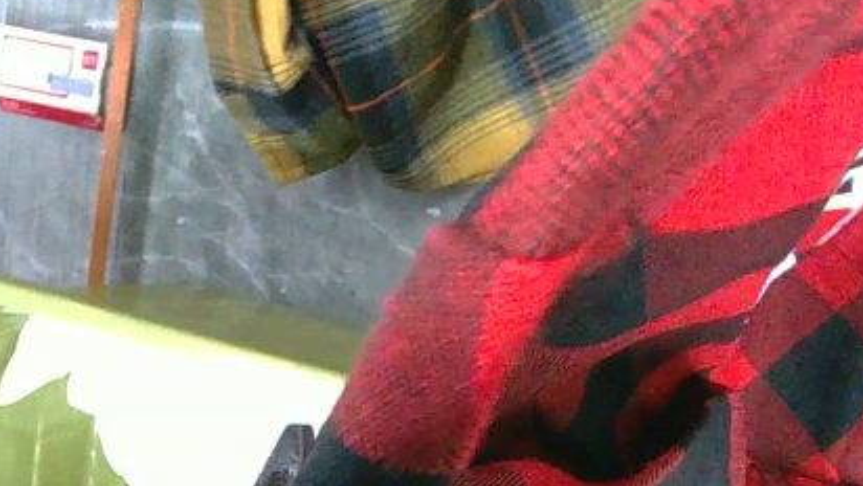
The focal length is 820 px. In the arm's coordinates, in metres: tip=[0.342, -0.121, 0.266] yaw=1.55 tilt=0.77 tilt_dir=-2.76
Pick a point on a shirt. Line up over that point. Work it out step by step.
Shirt: at (755, 252)
Spot straight below the gripper: (540, 297)
Gap right in the picture ≈ 0.069 m
Gap up in the picture ≈ 0.033 m
Picture right, in the arm's axes = (cos(yaw), sin(yaw)) = (cos(1.55), sin(1.55)) = (0.021, 1.000)
Picture up, in the arm's axes = (-sin(yaw), cos(yaw)) = (-1.000, 0.021)
Move = gap right · picture right + gap up · picture up = 0.069 · (0.021, 1.000) + 0.033 · (-1.000, 0.021) = (-0.032, 0.070) m
New position = tip + move = (0.342, -0.121) + (-0.032, 0.070) = (0.310, -0.051) m
Length of the move = √((-0.032)² + 0.070²) = 0.077 m
Lined up already (within 0.02 m)? 0.077 ≥ 0.02, so no
